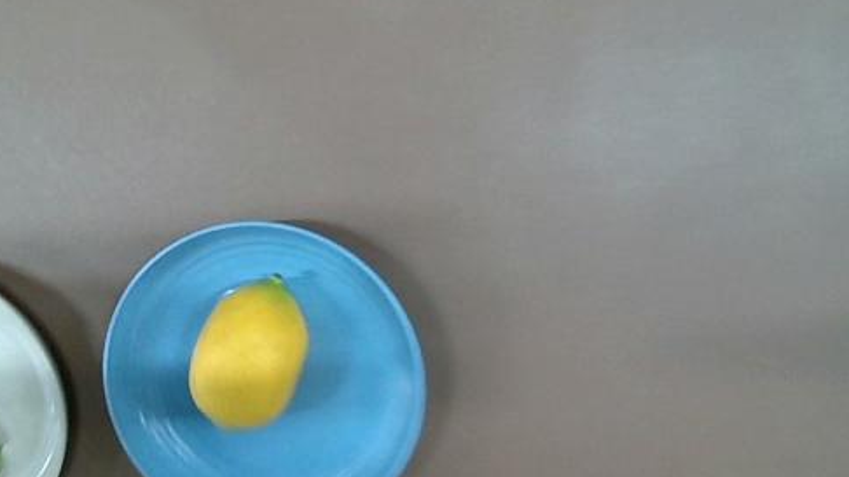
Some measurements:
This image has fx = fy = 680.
Q1. The lemon less wide than 4 cm?
A1. no

Q2. The lemon length, in centimeters?
A2. 8.4

Q3. Depth estimate for the lemon, please. (Unit: centimeters)
A3. 36.2

